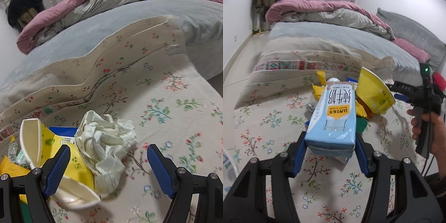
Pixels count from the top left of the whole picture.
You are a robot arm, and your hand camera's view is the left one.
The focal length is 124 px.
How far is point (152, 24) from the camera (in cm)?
16.9
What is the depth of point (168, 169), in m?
0.069
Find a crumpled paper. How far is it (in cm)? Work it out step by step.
Position in the image: (106, 145)
Endpoints: (74, 142), (121, 161)
Span in the image = sqrt((121 - 74)**2 + (161 - 142)**2) = 51 px
Actual span ~ 5.8 cm
Depth = focal length * actual span / span in the image = 124 * 5.8 / 51 = 14.1 cm
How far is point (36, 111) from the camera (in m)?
0.204
